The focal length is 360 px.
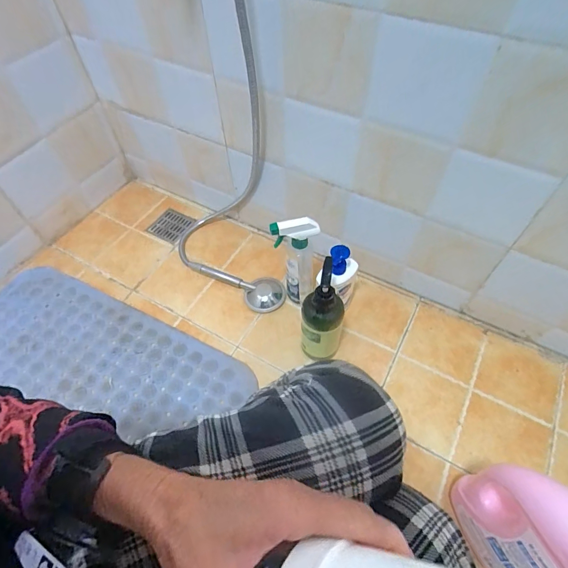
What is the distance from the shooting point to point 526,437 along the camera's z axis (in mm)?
654

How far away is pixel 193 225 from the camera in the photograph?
97.6 cm

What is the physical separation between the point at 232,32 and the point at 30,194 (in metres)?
0.612

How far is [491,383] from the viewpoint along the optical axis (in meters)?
0.706

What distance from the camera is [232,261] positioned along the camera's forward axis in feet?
2.955

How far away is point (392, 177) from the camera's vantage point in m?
0.639

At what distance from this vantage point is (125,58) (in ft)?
2.438

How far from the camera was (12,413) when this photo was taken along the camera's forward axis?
10.12 inches

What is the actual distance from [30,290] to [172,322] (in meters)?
0.354

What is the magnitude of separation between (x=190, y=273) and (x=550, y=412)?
79.0 centimetres

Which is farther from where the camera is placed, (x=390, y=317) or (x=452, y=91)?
(x=390, y=317)

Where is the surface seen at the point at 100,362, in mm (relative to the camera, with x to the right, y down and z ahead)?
(-385, 164, 765)

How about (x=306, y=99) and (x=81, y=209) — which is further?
(x=81, y=209)

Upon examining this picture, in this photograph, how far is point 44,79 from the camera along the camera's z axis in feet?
2.445

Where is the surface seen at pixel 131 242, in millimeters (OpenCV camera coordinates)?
(-392, -106, 940)

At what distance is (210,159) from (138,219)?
281 mm

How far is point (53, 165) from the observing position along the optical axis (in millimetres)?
865

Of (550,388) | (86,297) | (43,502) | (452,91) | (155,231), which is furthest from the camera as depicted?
(155,231)

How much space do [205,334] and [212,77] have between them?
1.654 ft

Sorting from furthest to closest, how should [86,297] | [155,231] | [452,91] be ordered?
[155,231]
[86,297]
[452,91]

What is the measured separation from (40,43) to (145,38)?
0.679 ft

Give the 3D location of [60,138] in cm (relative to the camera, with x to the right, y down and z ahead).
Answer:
(-51.4, -33.5, 83.9)

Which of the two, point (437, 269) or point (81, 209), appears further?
point (81, 209)
